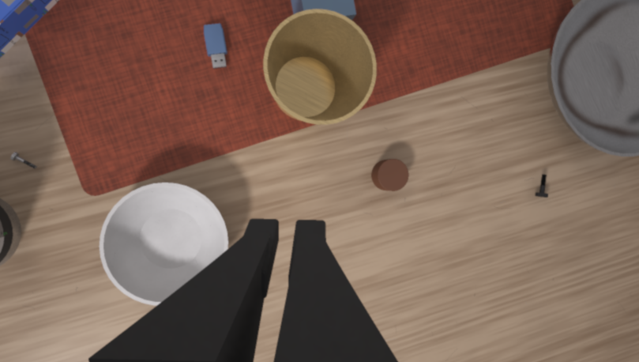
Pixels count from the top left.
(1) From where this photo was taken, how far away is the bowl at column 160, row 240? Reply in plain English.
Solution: 39.7 cm from the camera.
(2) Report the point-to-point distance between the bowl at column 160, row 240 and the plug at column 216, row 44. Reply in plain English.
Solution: It's about 18.0 cm.
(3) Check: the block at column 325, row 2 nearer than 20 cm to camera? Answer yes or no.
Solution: No.
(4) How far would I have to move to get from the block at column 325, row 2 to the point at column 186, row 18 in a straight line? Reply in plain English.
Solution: Looks like 12.6 cm.
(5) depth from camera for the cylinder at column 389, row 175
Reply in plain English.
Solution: Looks like 42.0 cm.
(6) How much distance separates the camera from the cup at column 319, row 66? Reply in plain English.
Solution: 42.4 cm.
